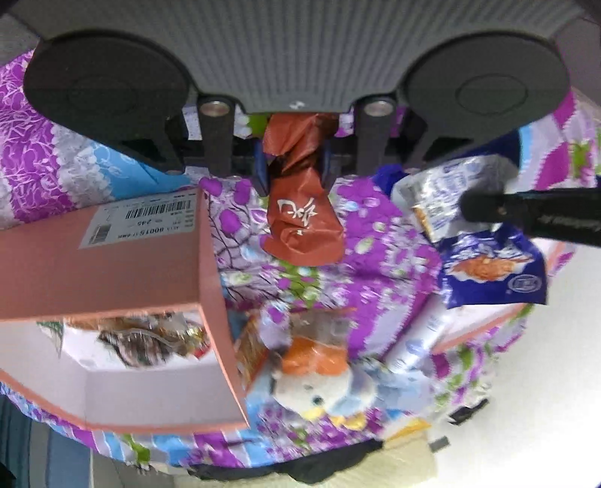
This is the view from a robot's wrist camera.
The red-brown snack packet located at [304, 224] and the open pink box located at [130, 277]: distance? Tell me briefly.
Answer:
Approximately 4.1 inches.
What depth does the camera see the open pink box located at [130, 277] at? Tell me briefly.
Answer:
Depth: 5.6 inches.
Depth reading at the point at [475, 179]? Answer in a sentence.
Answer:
The depth is 5.6 inches.
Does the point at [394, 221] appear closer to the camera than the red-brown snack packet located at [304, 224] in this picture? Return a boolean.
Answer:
False
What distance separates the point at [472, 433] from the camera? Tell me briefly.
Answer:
Around 62.3 inches.
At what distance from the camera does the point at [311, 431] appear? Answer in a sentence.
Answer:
The point at [311, 431] sits about 23.4 inches away.
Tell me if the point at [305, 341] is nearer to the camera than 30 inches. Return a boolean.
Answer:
True
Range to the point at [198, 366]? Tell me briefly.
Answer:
Roughly 17.1 inches from the viewpoint.
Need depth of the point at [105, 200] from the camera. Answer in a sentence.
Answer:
It's roughly 7.7 inches from the lens.
